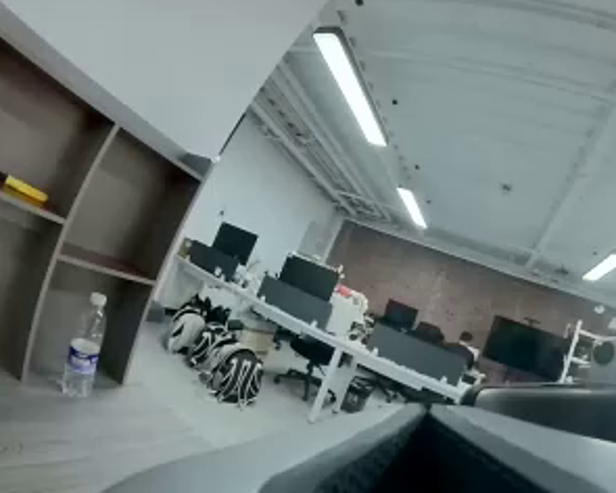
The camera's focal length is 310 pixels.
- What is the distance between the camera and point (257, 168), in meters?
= 4.221
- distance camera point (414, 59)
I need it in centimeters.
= 206.0
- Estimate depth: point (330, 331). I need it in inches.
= 111.2
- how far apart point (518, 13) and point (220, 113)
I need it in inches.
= 67.2
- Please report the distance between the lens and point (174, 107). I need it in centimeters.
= 81.4
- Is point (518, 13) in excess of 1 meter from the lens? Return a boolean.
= True
